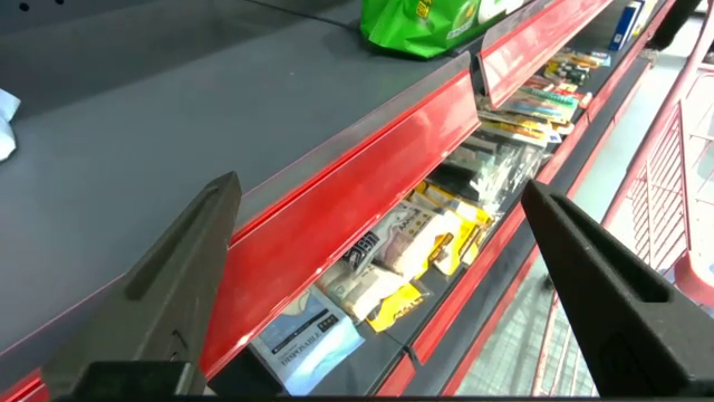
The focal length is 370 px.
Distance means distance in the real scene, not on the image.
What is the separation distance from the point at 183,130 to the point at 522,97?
1000mm

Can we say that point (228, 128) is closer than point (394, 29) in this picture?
Yes

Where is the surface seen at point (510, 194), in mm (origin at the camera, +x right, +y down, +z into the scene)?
(302, -25, 721)

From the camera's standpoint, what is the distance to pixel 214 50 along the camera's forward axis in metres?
0.259

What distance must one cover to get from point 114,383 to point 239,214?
8.2 cm

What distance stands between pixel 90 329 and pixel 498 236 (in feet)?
2.181

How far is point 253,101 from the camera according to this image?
0.204m

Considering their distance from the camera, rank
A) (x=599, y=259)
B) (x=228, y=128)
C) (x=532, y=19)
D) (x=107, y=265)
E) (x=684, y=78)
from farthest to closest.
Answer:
(x=684, y=78)
(x=532, y=19)
(x=228, y=128)
(x=107, y=265)
(x=599, y=259)

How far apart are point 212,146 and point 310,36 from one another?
14.7 centimetres

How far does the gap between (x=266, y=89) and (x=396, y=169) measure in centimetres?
8.9

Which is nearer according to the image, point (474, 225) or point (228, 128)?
point (228, 128)

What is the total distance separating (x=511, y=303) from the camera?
3.556 feet

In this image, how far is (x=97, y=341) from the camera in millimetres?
69

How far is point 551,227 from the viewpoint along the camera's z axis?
0.112 m

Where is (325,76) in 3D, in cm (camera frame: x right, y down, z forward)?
(-1.9, -8.0, 22.4)

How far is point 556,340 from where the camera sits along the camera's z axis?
39.17 inches

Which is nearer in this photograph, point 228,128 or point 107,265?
point 107,265

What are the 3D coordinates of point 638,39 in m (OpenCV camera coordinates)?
(1.037, -0.619, 1.346)

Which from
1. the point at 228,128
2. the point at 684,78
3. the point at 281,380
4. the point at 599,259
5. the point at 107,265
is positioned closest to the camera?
the point at 599,259

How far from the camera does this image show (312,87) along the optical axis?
0.213m

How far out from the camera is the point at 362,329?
0.540 metres

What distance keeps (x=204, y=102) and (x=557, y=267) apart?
0.619ft

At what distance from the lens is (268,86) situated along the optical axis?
21.6 centimetres
